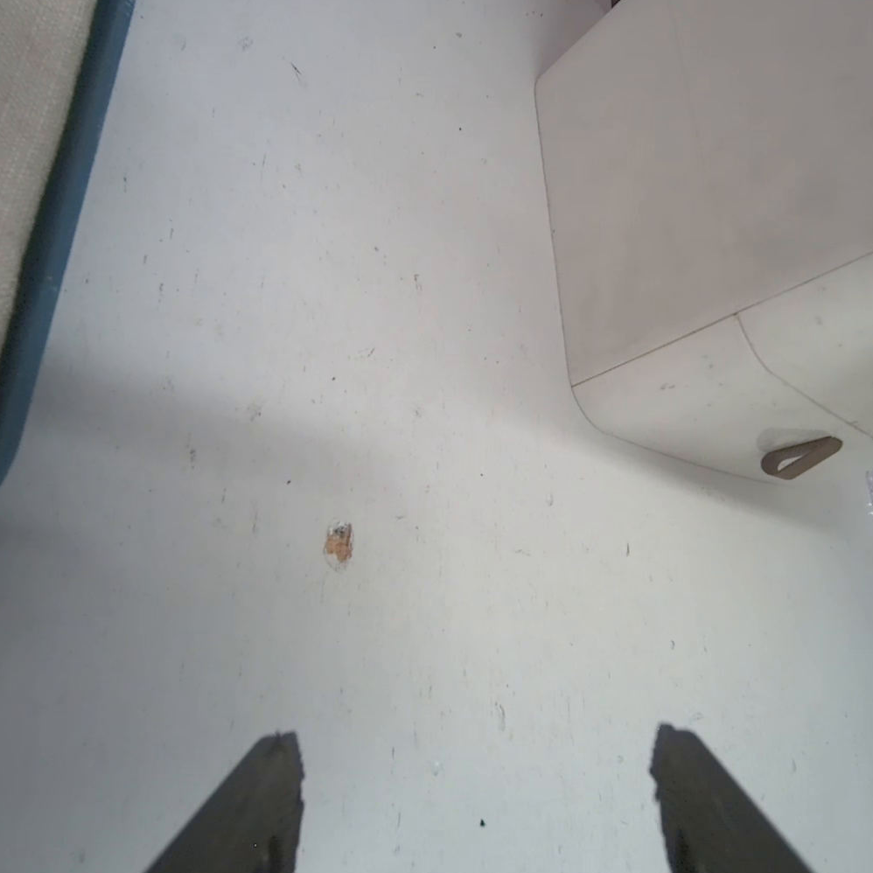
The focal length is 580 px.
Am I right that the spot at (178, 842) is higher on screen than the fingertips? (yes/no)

No

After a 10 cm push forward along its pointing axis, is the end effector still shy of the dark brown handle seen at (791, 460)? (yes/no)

Yes

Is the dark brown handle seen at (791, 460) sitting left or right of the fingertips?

Right

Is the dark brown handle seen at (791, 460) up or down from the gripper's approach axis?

Down

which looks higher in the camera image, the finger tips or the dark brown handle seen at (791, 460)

The dark brown handle seen at (791, 460)

